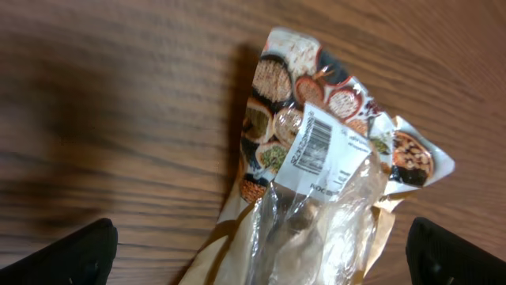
Q1. Looking at this frame, how far are the fingertips from the white label near (329, 150)? No need to be exact.
A1. 56 mm

